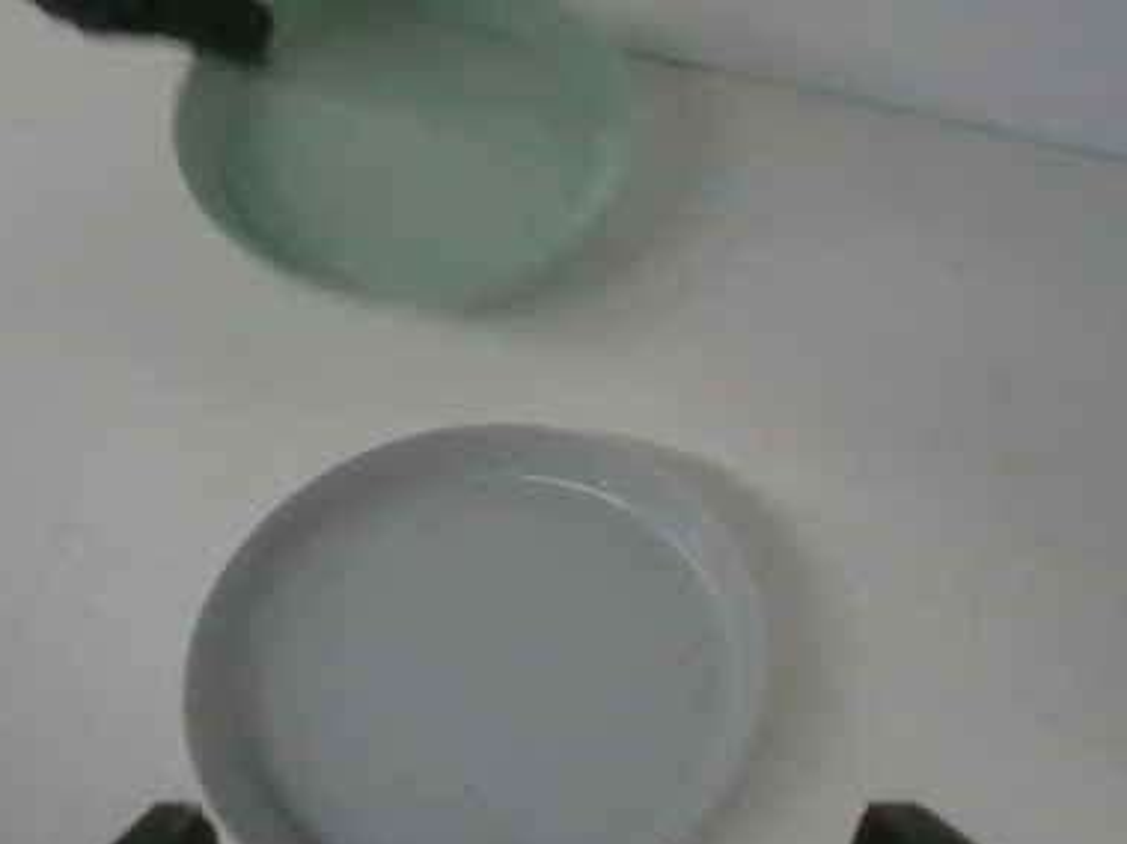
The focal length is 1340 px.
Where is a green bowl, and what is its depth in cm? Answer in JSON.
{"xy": [399, 158], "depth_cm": 57.3}
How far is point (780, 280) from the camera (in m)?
0.552
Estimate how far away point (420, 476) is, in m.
0.489
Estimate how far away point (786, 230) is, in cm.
57.0
